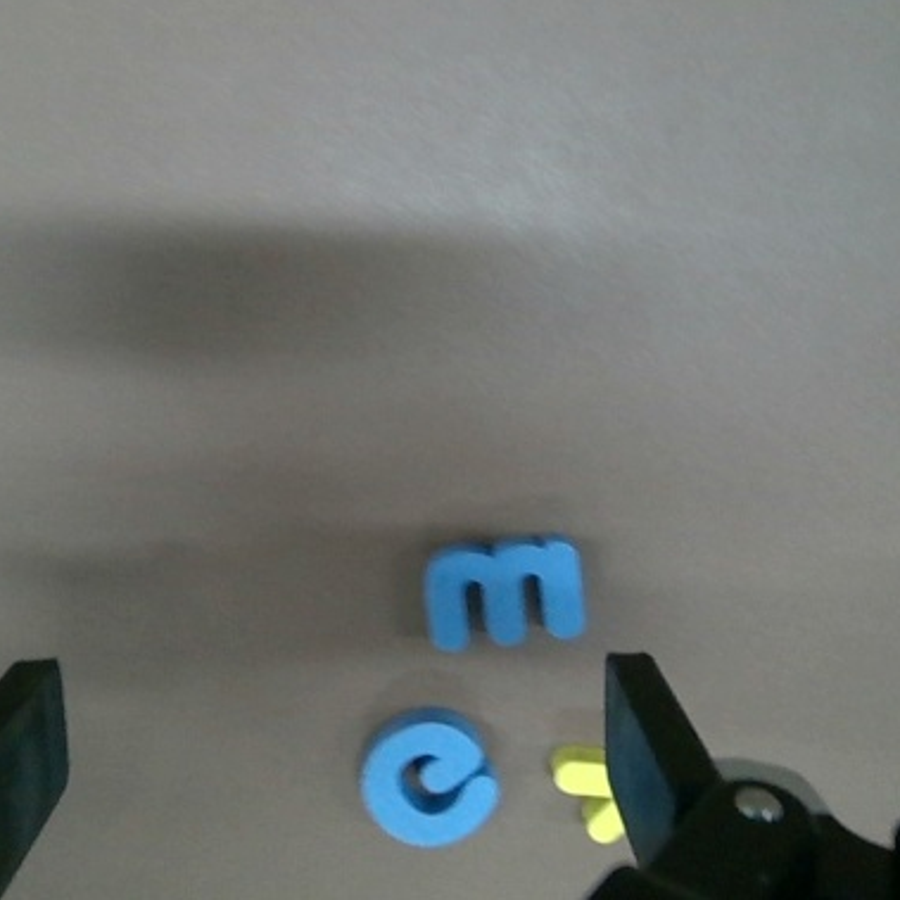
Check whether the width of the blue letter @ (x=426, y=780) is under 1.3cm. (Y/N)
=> N
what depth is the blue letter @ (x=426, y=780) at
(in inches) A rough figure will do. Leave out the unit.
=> 9
